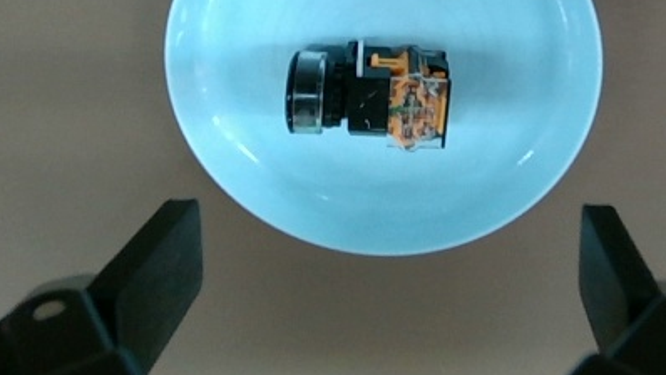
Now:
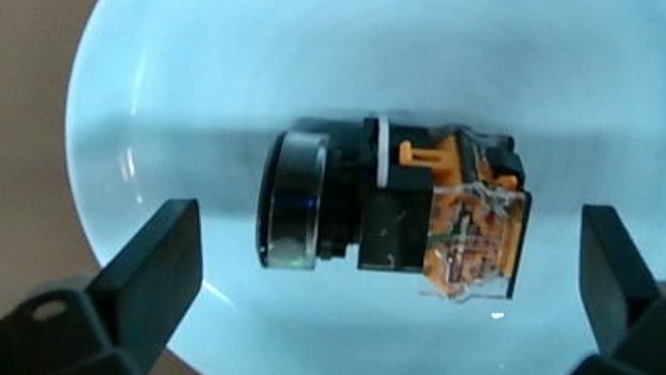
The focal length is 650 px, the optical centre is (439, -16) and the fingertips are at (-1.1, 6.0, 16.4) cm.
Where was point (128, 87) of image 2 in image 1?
[200, 28]
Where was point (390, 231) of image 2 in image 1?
[366, 104]
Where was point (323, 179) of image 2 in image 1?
[324, 79]
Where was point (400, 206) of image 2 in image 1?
[371, 88]
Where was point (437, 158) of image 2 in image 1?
[394, 62]
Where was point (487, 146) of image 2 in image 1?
[428, 56]
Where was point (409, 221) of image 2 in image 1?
[377, 98]
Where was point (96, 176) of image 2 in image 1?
[182, 84]
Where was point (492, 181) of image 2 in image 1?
[429, 74]
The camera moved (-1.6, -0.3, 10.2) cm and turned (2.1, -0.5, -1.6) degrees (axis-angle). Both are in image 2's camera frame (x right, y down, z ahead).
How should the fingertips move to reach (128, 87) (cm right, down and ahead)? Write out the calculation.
In image 1: (200, 28)
Lens distortion: small
Without the rotation = (200, 28) rotated by (-2.1, 0.5, 1.6) degrees = (204, 45)
Shift in x = 204 − 128 = 76 px
Pixels from centre = 204 − 439 = -235 px
Depth = (focal length × move right − pixels from centre × move ahead) / shift = (650 × (-1.6) − (-235) × 10.2) / 76 = (-1040 − (-2397)) / 76 = 1357 / 76 = 17.9 cm
Right of the camera = (x − centre x) × depth / focal length = (128 − 439) × 17.9 / 650 = -8.6 cm
Down from the camera = (y − centre y) × depth / focal length = (87 − (-16)) × 17.9 / 650 = 2.8 cm
Offset = (right, down, depth) − fingertips = (-8.6, 2.8, 17.9) − (-1.1, 6.0, 16.4) = (-7.5, -3.2, 1.5) cm
Would closing now pinch that exact spot? no
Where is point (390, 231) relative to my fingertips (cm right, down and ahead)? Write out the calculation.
In image 1: (366, 104)
Lens distortion: small
Without the rotation = (366, 104) rotated by (-2.1, 0.5, 1.6) degrees = (368, 127)
Shift in y = 127 − 231 = -104 px
Pixels from centre = 127 − (-16) = 143 px
Depth = (focal length × move down − pixels from centre × move ahead) / shift = (650 × (-0.3) − 143 × 10.2) / (-104) = (-195 − 1458.6) / (-104) = -1653.6 / (-104) = 15.9 cm
Right of the camera = (x − centre x) × depth / focal length = (390 − 439) × 15.9 / 650 = -1.2 cm
Down from the camera = (y − centre y) × depth / focal length = (231 − (-16)) × 15.9 / 650 = 6.0 cm
Offset = (right, down, depth) − fingertips = (-1.2, 6.0, 15.9) − (-1.1, 6.0, 16.4) = (-0.1, 0.0, -0.5) cm
Would closing now pinch that exact spot? yes
